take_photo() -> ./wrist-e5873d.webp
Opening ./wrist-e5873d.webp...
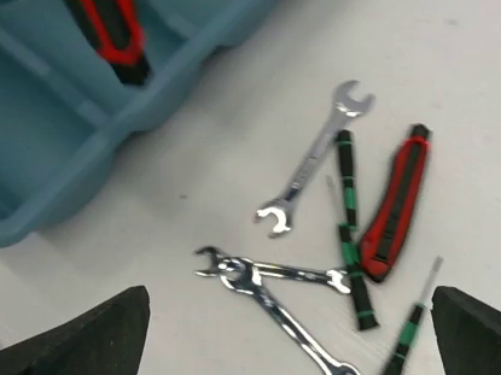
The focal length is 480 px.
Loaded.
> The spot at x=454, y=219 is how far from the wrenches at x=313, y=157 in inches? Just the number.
5.7
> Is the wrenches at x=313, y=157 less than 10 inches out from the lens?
No
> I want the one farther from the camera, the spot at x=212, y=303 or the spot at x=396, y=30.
spot at x=396, y=30
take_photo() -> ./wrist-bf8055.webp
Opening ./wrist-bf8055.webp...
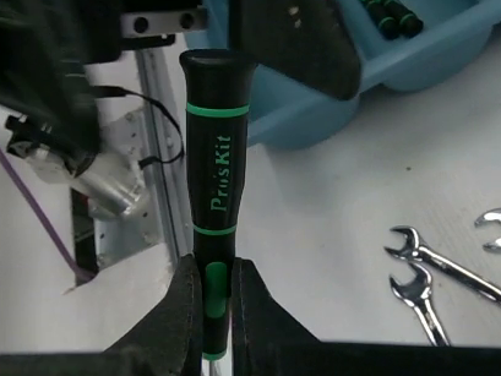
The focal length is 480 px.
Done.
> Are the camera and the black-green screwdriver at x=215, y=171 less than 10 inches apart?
Yes
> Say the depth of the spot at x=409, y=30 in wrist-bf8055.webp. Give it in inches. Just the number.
18.7
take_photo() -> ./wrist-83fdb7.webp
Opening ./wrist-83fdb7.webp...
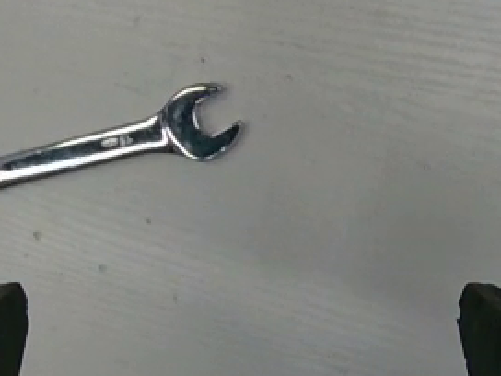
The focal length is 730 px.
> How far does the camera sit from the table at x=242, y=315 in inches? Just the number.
10.9
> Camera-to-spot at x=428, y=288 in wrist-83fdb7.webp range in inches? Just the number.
10.2
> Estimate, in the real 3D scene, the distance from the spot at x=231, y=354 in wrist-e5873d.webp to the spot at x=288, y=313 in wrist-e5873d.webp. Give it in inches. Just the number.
2.4
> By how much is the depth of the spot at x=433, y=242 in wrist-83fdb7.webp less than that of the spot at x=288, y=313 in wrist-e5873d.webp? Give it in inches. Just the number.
6.0
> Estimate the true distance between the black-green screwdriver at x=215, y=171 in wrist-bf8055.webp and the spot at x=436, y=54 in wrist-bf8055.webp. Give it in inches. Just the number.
12.4
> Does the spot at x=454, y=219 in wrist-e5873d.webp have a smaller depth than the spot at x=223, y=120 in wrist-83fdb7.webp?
No
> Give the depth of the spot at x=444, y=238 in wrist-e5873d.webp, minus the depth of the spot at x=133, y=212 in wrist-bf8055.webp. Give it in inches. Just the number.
-4.5
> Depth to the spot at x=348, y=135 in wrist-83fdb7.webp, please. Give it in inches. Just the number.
10.4
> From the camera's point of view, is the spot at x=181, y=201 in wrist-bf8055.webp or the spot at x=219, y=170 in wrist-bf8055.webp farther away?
spot at x=181, y=201 in wrist-bf8055.webp
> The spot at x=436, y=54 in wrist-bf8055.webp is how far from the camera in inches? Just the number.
14.8
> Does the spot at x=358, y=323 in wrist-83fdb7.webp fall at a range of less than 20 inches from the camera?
Yes
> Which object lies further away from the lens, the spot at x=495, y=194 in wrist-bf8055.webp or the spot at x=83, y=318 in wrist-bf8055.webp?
spot at x=83, y=318 in wrist-bf8055.webp
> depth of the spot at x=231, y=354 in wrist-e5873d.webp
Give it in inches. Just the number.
15.9
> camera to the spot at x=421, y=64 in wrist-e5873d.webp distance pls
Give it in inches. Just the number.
19.3
